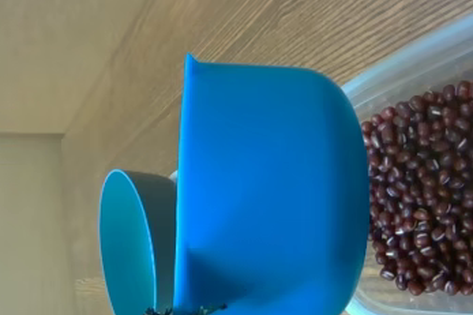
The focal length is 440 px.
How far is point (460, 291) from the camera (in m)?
0.193
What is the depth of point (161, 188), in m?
0.392
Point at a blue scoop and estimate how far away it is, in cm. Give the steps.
Location: (271, 184)
Edge pixels: (177, 194), (367, 201)
Size in pixels = √((367 - 177)² + (201 - 194)²) = 190 px
Real size ≈ 4.6 cm
Depth = focal length · real size / size in pixels = 440 · 4.6 / 190 = 10.7 cm
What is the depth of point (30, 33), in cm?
64.3
